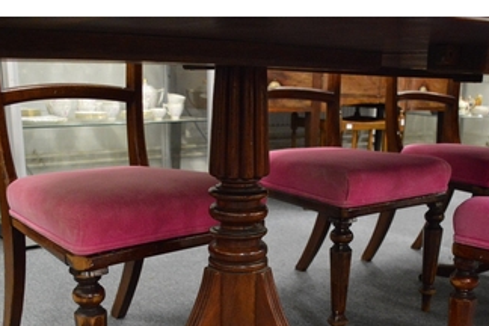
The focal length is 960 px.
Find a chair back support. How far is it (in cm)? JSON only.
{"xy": [49, 92], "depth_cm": 239.6}
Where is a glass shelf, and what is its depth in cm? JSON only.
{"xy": [98, 123], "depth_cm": 376.1}
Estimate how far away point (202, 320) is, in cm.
209.3
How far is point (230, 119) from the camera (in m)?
1.98
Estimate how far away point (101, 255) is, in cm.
203.0
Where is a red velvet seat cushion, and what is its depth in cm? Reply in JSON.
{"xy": [113, 206], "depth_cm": 203.2}
